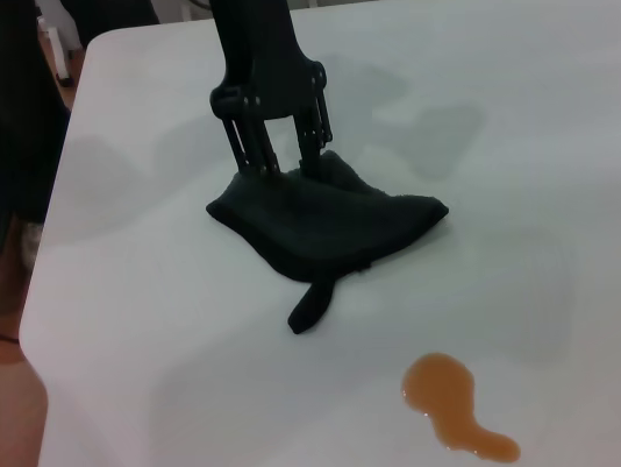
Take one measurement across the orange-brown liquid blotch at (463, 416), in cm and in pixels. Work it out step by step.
Physical span ~ 7.1 cm
Opposite edges: (415, 361), (503, 462)
Span in pixels = sqrt((503 - 415)**2 + (462 - 361)**2) = 134 px
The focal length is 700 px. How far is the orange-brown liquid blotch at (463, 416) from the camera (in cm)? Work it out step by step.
Distance from the camera = focal length * physical span / span in pixels = 700 * 7.1 / 134 = 37.1 cm
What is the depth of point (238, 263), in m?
0.452
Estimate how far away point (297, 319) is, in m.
0.411
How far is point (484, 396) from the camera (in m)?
0.373
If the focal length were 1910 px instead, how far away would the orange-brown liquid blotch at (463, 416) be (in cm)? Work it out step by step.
Distance from the camera = focal length * physical span / span in pixels = 1910 * 7.1 / 134 = 101.2 cm
